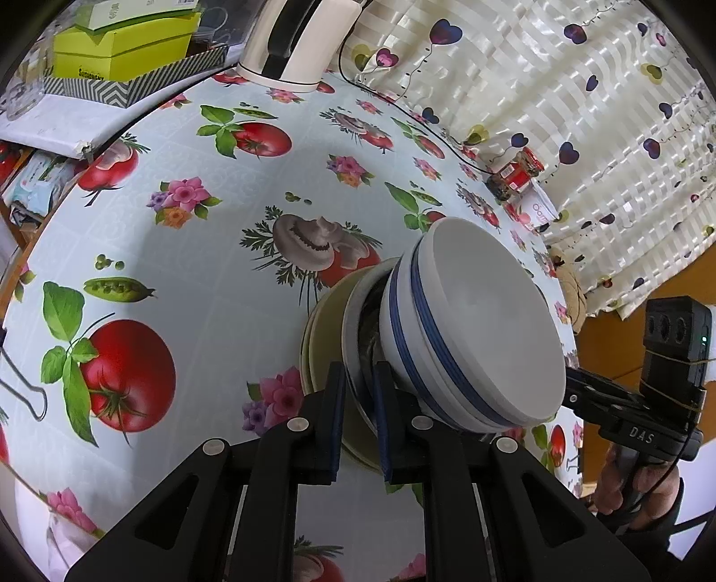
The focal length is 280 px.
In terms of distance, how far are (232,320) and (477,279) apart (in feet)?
0.48

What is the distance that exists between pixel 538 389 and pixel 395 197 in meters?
0.26

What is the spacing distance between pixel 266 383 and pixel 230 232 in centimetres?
11.1

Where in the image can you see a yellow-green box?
(120, 45)

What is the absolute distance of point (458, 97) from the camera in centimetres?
44.3

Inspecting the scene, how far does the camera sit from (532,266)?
45.6 cm

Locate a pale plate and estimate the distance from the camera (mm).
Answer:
[353,331], 124 mm

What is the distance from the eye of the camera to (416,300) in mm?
97

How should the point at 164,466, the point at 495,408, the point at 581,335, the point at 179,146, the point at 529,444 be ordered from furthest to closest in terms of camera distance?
1. the point at 581,335
2. the point at 529,444
3. the point at 179,146
4. the point at 164,466
5. the point at 495,408

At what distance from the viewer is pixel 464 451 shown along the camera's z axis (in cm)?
6.7

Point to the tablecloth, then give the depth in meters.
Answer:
[201,250], 0.167 meters

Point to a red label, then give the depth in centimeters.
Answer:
[514,172], 45.9 centimeters

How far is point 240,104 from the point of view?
0.25 meters

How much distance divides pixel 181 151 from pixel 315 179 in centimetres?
13.6

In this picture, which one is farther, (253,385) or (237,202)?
(237,202)

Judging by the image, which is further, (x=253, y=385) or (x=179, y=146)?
(x=179, y=146)

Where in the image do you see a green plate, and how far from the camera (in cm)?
(320, 340), 15.1 cm

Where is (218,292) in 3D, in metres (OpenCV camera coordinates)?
(-0.089, -0.005, 0.163)

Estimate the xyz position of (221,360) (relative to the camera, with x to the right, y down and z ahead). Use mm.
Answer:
(-80, 35, 147)

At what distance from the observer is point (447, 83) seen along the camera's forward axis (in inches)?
16.44

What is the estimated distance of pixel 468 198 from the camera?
0.42 meters

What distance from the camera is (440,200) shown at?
14.02 inches

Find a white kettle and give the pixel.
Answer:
[300,40]
